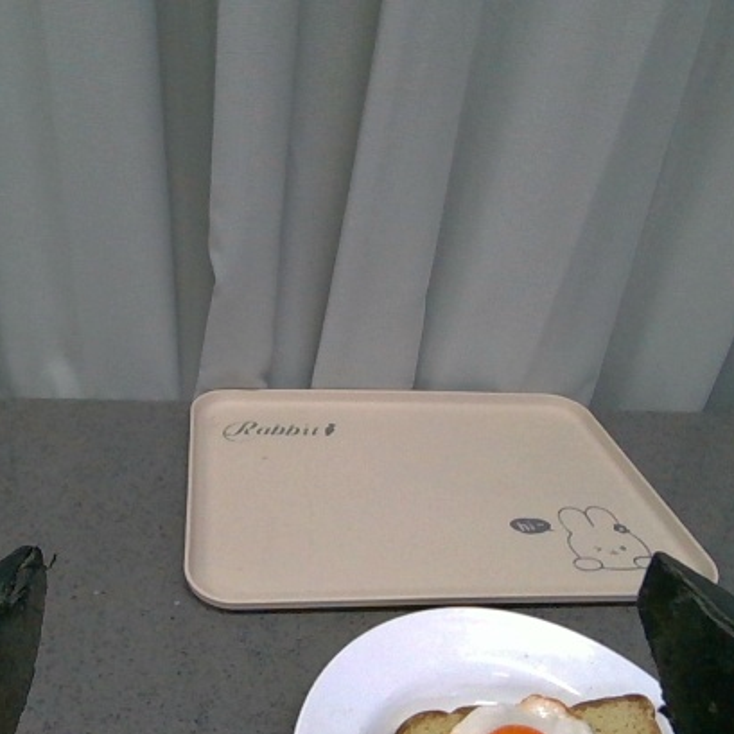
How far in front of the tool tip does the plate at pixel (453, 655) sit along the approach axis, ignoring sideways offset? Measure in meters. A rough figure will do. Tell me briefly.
Around 0.22 meters forward.
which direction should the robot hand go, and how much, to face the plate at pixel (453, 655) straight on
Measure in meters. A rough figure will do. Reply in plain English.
0.10 meters to the right and 0.25 meters down, then it's aligned.
